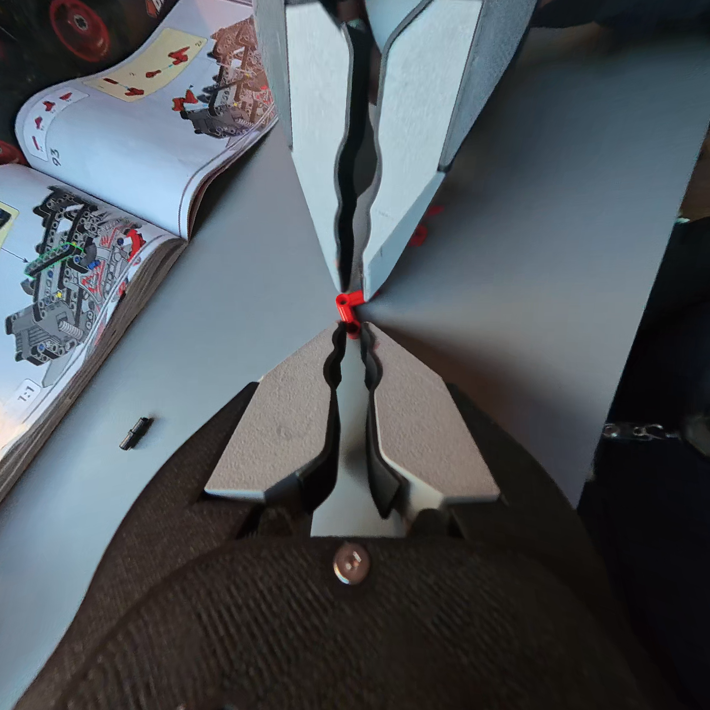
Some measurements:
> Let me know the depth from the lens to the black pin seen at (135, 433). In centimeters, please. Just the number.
14.3
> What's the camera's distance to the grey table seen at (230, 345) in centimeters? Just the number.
15.8
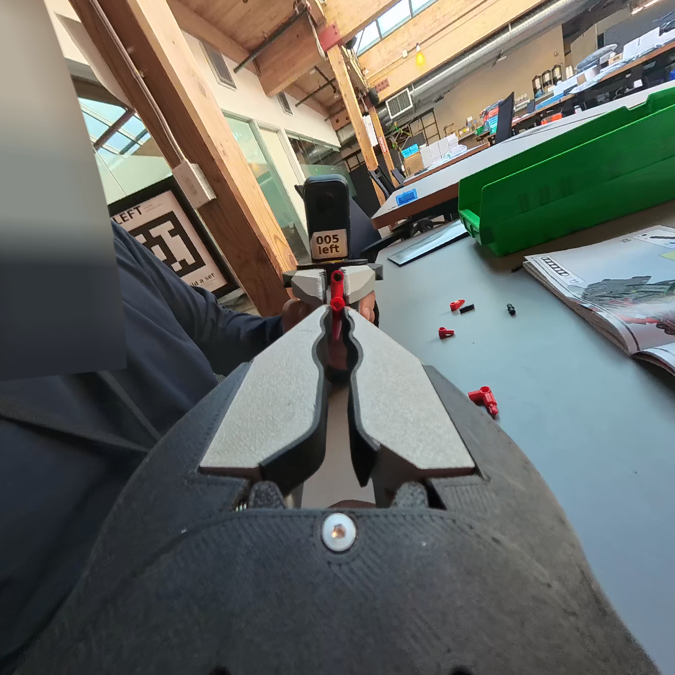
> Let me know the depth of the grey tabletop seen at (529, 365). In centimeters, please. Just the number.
21.6
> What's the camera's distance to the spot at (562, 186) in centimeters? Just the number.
34.6
